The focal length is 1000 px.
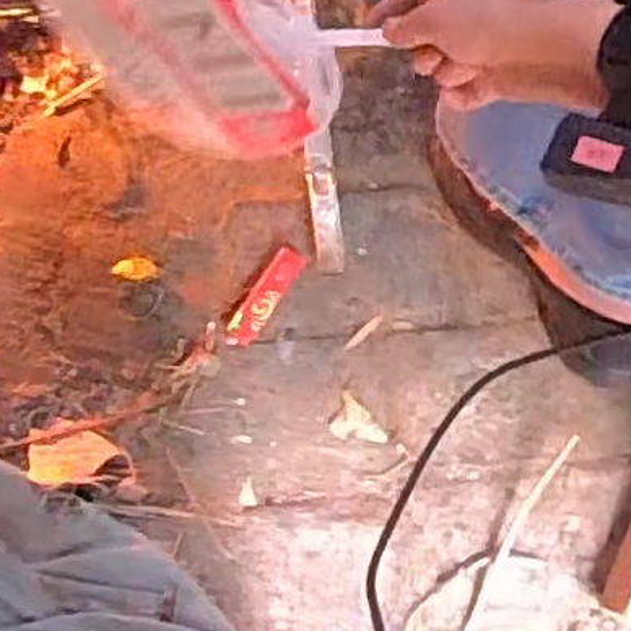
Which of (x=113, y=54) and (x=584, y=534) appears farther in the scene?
(x=584, y=534)

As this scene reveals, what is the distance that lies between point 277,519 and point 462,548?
5.61 inches

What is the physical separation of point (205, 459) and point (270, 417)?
61 millimetres

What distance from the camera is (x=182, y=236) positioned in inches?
32.54

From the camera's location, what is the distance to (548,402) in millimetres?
809

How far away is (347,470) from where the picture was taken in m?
0.793

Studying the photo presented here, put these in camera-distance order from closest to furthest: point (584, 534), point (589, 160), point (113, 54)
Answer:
point (589, 160) < point (113, 54) < point (584, 534)

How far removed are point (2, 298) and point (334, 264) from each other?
271 mm

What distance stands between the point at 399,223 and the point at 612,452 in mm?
249

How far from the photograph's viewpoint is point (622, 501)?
799mm

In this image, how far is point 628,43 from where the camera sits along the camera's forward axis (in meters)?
0.444

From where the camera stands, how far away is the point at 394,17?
584mm

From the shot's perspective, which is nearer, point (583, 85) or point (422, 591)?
point (583, 85)

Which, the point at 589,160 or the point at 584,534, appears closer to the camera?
the point at 589,160

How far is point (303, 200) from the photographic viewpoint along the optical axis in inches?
32.92

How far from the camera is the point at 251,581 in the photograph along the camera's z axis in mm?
758

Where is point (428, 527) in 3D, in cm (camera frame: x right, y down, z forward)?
(8.6, 16.2, 78.1)

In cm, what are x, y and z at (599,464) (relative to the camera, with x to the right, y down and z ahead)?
(22.0, 11.5, 79.9)

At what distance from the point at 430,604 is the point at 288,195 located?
34.1 cm

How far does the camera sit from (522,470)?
79.7 centimetres

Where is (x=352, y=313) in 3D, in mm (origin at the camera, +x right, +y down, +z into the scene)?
(30, -2, 823)

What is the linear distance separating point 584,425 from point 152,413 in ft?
1.116

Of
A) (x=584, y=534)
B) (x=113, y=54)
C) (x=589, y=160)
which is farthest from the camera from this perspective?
(x=584, y=534)
